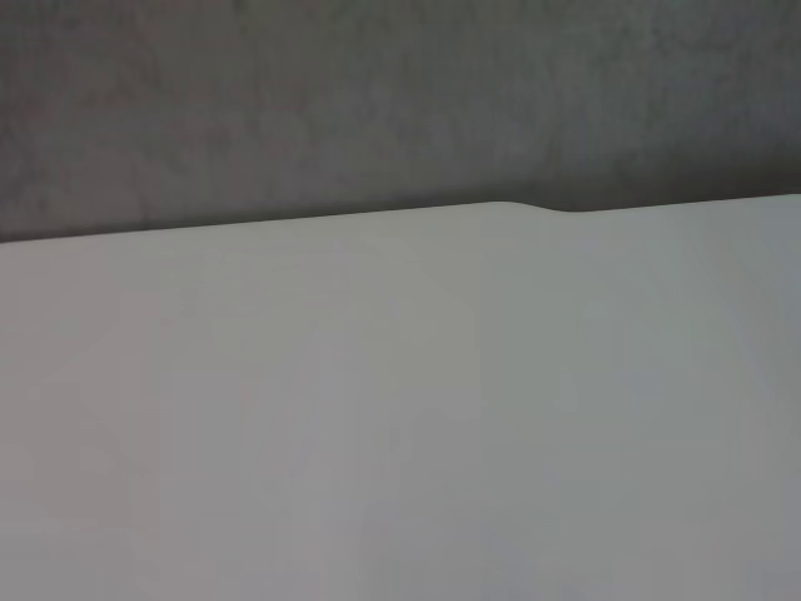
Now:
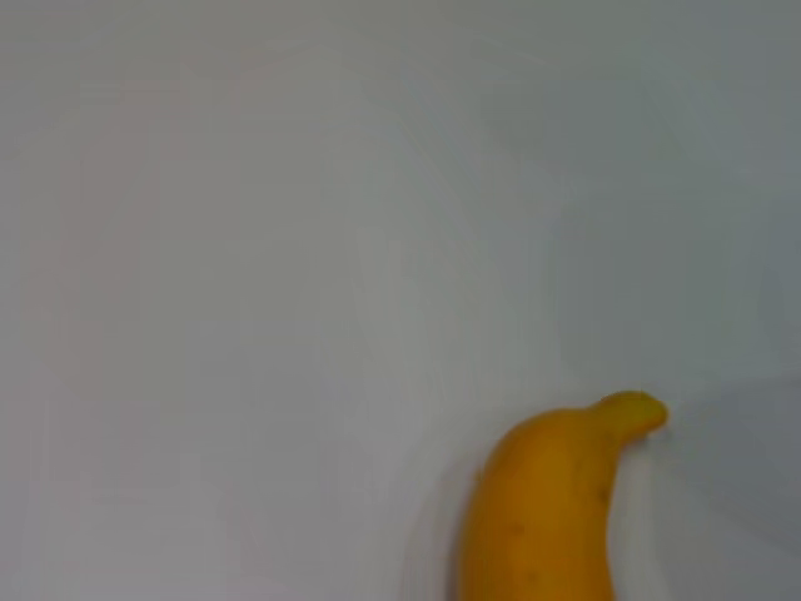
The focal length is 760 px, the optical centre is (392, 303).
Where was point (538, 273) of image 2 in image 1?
out of view
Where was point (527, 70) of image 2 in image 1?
out of view
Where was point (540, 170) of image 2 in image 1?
out of view
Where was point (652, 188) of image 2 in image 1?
out of view
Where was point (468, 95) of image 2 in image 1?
out of view
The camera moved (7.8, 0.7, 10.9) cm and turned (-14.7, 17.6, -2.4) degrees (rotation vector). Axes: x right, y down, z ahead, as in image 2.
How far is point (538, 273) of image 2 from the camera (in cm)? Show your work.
Match in image 1: out of view, so can't triangulate
Estimated depth ≈ 29.9 cm
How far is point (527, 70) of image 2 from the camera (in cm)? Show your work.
Match in image 1: out of view, so can't triangulate
Estimated depth ≈ 38.0 cm
